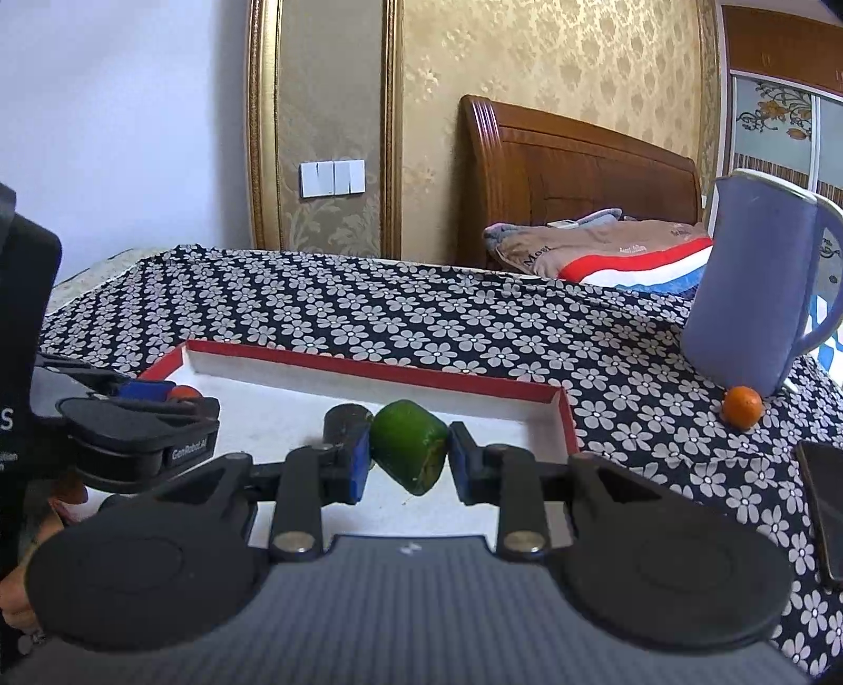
Does the green fruit at [408, 441] span more than 1 cm in width? Answer: yes
quick one: does the red-rimmed white tray at [276, 395] move right or left to get to the blue jug at [744, 329]? Answer: right
If the robot picked up the green fruit at [408, 441], would it need to carry it left or right to reach the blue jug at [744, 329]? Answer: right
What should the robot do to move the small orange fruit at [742, 410] to where the blue jug at [744, 329] is? Give the distances along the camera's left/right, up/down and forward/back. Answer: 4.8 cm right, 7.4 cm up, 4.3 cm forward
If the robot picked up the blue jug at [744, 329] and set it down at the green fruit at [408, 441], would the object move farther from the camera or closer to the camera? Answer: closer
Would getting the red-rimmed white tray at [276, 395] to the green fruit at [408, 441] involve moving it closer to the camera or farther from the camera? Answer: closer
